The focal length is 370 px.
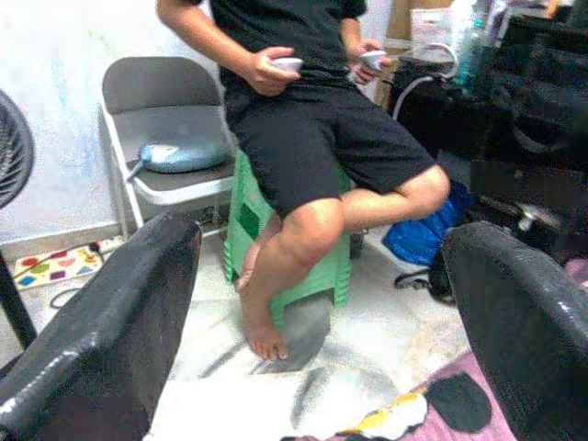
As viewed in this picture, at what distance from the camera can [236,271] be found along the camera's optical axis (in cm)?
119.5

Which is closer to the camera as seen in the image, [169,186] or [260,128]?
[260,128]

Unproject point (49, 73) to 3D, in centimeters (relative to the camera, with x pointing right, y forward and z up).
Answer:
(-76.4, 115.4, 44.6)

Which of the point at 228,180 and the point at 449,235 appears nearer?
the point at 449,235

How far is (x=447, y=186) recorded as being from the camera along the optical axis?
0.91 m

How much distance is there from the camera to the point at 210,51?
843mm

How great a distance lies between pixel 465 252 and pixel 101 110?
1418mm

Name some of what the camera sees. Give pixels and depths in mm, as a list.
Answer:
- seated person (303, 128): 817 mm

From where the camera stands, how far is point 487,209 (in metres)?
1.11

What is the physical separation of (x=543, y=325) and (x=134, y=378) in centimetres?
7.0

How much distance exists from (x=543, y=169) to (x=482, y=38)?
1.582 feet

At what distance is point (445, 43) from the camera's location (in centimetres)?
125.3

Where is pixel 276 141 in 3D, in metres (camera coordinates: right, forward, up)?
(-0.043, 0.813, 0.166)

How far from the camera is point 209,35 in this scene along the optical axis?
2.719 ft

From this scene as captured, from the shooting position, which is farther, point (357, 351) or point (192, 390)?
point (357, 351)

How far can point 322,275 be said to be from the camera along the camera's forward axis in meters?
1.13

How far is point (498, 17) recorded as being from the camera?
1125mm

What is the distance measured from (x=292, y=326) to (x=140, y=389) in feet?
3.63
